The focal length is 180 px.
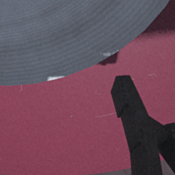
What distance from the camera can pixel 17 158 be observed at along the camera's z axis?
281 millimetres

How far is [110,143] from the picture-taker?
274 mm

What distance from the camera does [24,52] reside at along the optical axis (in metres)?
0.112

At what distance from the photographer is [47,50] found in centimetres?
11.3

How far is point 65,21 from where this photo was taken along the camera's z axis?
10.3cm
